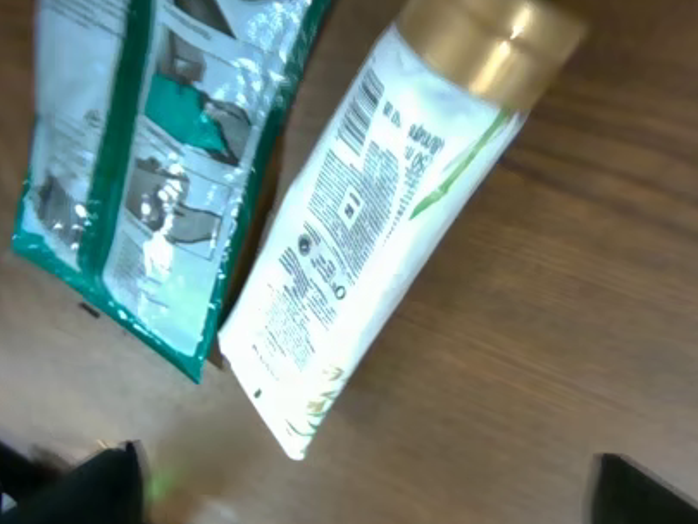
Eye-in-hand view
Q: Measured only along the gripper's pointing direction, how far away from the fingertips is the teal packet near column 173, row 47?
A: 16.1 centimeters or so.
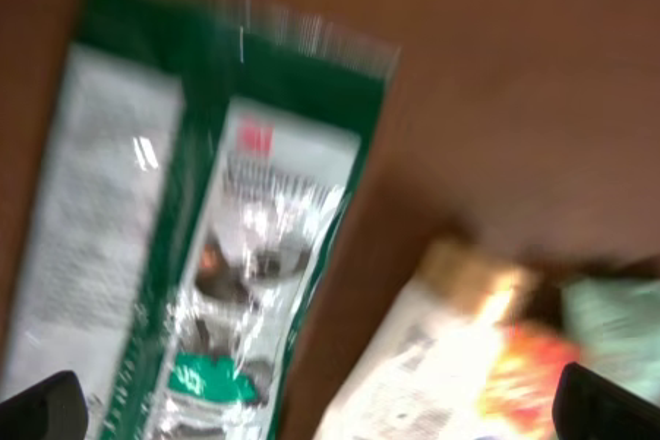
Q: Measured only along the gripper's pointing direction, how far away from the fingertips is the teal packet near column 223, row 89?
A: 15.2 centimeters or so.
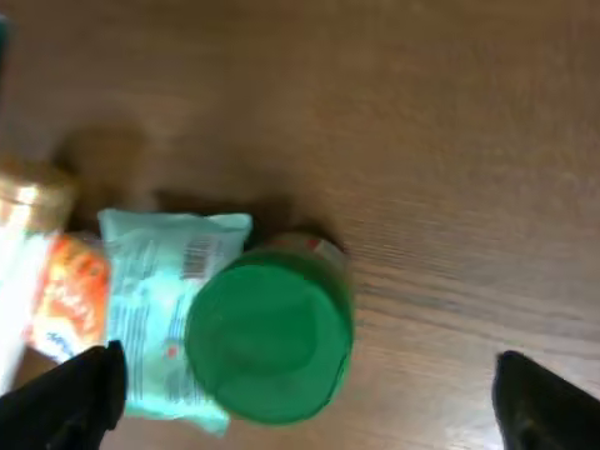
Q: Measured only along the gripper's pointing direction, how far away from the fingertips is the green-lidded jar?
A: 5.0 centimeters or so.
